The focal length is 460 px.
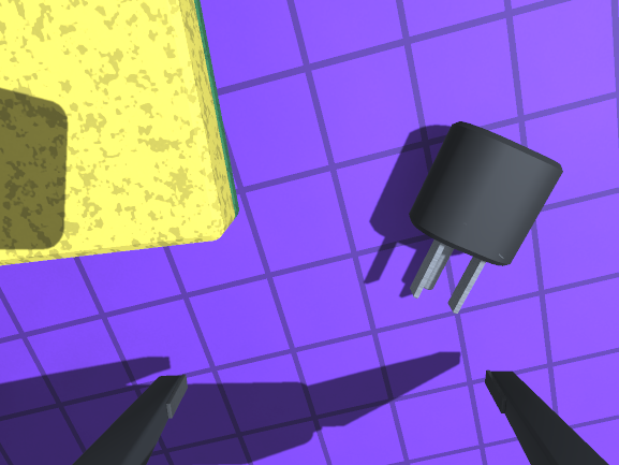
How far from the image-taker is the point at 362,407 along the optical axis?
163mm

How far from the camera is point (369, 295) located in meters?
0.15

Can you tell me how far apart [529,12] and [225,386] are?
15.1cm

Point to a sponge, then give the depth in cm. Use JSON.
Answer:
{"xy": [83, 113], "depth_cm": 11.4}

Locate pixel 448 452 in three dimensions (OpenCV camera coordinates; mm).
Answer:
(53, 84, 167)

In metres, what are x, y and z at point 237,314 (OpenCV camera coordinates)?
(-0.024, 0.028, 0.155)

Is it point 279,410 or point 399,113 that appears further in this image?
point 279,410

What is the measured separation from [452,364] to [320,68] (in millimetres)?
107

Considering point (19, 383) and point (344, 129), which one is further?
point (19, 383)

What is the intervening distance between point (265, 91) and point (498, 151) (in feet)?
0.22

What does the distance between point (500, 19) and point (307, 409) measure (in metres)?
0.14

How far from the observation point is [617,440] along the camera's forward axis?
0.16m

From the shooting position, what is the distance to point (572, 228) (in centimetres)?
14.2

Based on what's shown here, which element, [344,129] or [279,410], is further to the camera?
[279,410]

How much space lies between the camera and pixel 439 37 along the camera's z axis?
0.422 feet

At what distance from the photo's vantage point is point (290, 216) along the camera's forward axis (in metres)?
0.14

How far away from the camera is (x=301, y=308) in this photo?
153mm

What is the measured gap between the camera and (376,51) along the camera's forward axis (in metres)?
0.13

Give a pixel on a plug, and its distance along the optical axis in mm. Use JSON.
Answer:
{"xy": [479, 203], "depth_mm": 115}
